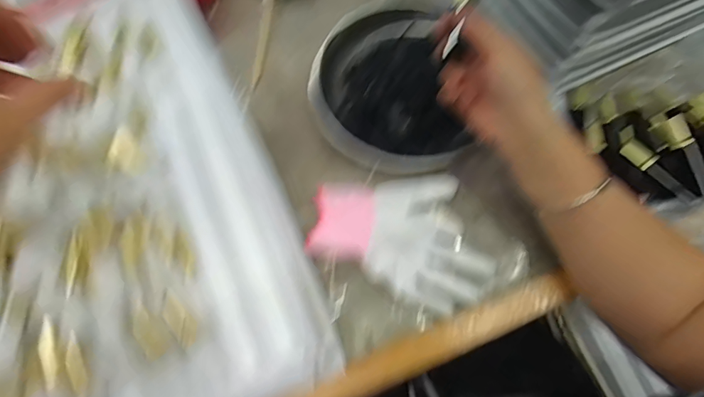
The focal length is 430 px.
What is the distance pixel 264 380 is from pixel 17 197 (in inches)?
9.15

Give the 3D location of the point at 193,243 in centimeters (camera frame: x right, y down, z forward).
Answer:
(-12.7, 3.6, 35.1)

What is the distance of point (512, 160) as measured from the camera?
371 millimetres

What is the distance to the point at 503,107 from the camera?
13.91 inches

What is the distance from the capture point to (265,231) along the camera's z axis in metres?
0.36

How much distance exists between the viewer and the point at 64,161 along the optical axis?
35.6 cm

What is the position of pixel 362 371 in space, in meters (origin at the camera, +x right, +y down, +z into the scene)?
(0.009, 0.153, 0.387)

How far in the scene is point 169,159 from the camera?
14.94 inches

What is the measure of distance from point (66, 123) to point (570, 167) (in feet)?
1.38

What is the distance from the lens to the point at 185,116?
0.40 metres

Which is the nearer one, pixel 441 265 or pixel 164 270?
pixel 164 270

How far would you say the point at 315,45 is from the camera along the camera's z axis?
54.0cm

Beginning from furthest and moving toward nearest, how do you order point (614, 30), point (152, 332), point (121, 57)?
point (121, 57), point (614, 30), point (152, 332)

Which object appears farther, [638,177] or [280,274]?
[638,177]

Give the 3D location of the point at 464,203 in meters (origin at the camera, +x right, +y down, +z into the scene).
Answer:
(0.112, 0.005, 0.433)

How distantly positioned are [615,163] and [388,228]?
238 mm

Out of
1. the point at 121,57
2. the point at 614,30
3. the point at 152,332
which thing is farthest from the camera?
the point at 121,57

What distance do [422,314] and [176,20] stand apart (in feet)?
1.22

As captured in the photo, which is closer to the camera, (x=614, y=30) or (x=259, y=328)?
(x=259, y=328)

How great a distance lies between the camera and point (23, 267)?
323mm

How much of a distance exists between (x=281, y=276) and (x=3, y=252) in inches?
7.90

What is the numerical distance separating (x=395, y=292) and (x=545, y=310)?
133 millimetres

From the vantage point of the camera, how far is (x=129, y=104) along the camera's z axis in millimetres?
397
